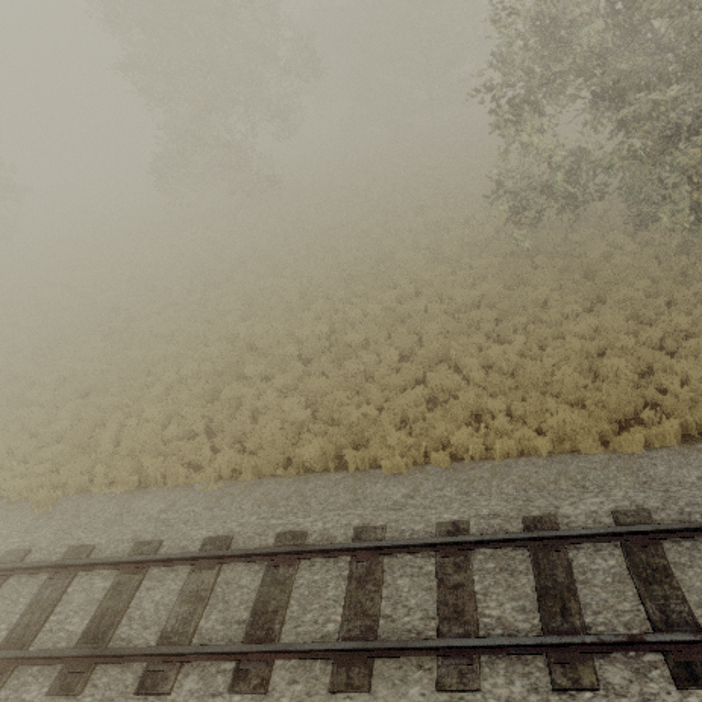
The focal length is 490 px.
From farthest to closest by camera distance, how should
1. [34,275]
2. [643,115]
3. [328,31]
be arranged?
[328,31]
[34,275]
[643,115]

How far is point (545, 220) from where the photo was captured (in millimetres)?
19130

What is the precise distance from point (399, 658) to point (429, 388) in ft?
22.1

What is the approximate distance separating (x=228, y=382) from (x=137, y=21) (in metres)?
22.5

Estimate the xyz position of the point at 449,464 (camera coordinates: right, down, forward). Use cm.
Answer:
(191, 219, 914)

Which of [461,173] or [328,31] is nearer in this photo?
[461,173]

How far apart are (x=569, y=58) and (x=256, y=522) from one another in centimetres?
1387

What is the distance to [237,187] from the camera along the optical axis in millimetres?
30769

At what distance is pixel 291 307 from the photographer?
1716 centimetres

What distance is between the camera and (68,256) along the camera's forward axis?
3078cm

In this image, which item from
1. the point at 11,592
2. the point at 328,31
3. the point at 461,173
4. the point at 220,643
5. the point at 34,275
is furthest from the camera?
the point at 328,31

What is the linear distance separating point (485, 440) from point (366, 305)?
25.0ft

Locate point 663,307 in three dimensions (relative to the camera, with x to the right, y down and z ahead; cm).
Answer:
(834, -117, 1222)

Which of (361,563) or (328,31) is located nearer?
(361,563)

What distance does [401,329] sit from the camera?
569 inches

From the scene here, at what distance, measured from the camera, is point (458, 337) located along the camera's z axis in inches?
532

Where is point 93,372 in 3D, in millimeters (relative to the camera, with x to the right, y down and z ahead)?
(-8376, 712, 16803)

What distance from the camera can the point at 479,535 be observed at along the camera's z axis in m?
7.28

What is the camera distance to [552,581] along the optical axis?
21.6ft

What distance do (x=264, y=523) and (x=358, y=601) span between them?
2.54m

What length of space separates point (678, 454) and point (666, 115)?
311 inches
